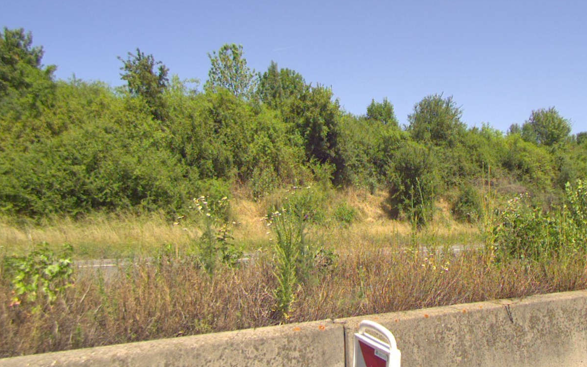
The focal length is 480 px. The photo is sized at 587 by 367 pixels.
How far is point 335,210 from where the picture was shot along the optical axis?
26.4 m

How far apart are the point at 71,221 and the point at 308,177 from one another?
1392 cm

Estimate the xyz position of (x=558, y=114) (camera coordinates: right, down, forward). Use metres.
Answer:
(24.97, -6.26, 44.17)

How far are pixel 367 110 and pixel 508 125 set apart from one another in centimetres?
1629

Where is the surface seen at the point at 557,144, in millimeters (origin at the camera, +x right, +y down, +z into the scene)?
(25192, -3553, 44740)

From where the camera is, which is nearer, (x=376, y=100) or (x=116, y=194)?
(x=116, y=194)

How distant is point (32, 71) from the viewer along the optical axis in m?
24.3

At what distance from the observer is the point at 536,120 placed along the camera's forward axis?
48.9 m

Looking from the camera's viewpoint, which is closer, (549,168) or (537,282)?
(537,282)

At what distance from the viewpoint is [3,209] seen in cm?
2087

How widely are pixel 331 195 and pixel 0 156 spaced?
17.6 meters

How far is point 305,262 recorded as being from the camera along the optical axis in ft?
12.3

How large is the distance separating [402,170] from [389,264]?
26.8 m

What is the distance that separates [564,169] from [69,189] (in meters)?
35.9

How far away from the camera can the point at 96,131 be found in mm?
23032

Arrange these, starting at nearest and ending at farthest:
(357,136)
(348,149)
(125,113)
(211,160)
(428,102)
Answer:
(125,113)
(211,160)
(348,149)
(357,136)
(428,102)

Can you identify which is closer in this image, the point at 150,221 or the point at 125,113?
the point at 150,221

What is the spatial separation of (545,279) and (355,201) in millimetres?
26496

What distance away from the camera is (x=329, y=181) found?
32504mm

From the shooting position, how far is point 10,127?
22.3 metres

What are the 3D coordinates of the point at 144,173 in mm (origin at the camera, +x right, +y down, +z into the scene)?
(-6857, -406, 23076)

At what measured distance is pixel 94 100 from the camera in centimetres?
2633

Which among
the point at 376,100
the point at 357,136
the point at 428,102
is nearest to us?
the point at 357,136
